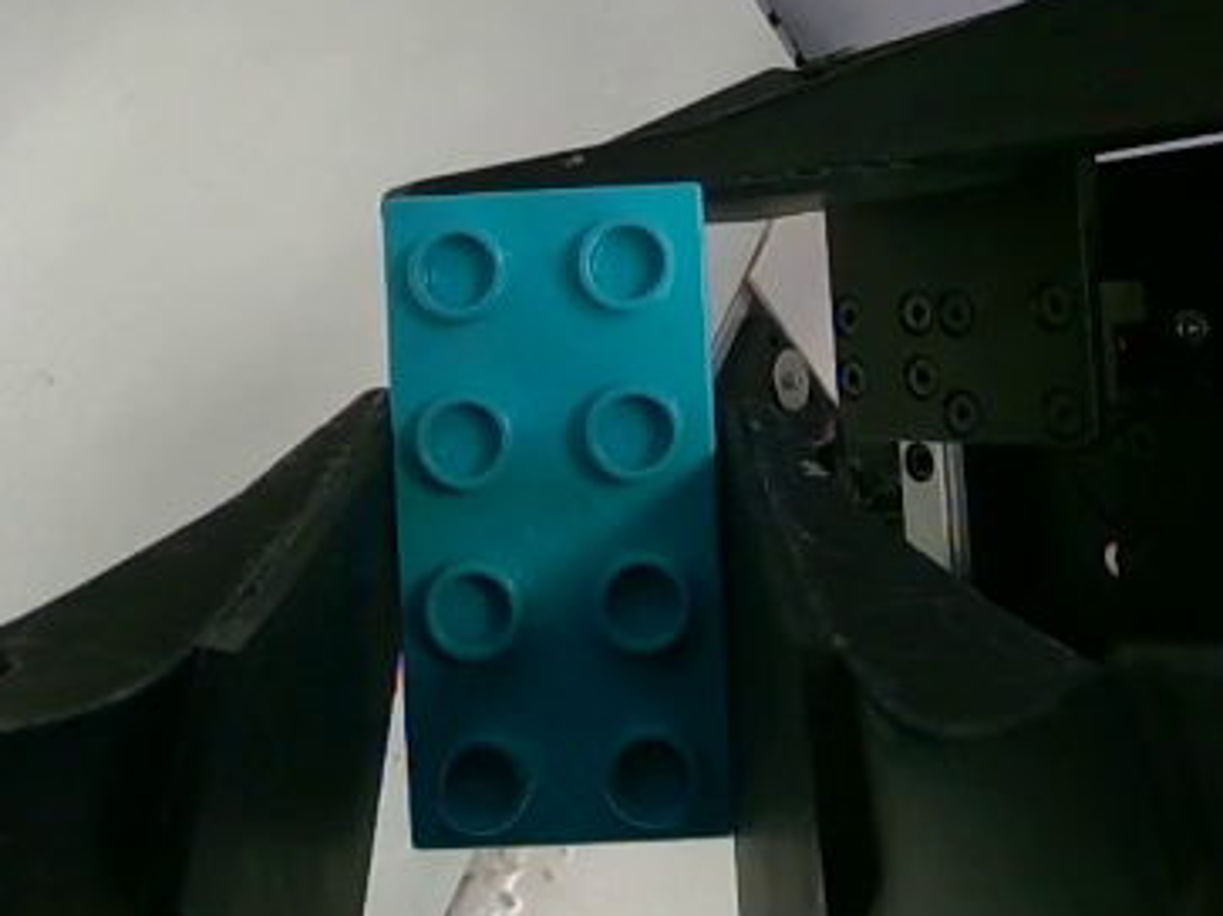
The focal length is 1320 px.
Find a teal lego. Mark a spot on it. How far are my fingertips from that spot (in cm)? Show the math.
Where the fingertips would meet: at (558, 427), depth ≈ 14.9 cm
Teal lego: at (547, 314), depth ≈ 13.0 cm
Ahead = object depth - fingertip depth = 13.0 - 14.9 = -1.9 cm
Right of the fingertips ≈ 0.0 cm
Down from the fingertips ≈ -1.3 cm
Distance = √(ahead² + right² + down²) = √((-1.9)² + 0.0² + (-1.3)²) = 2.3 cm
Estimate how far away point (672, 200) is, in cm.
13.1
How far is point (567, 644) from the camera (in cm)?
12.8
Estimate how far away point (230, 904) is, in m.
0.08
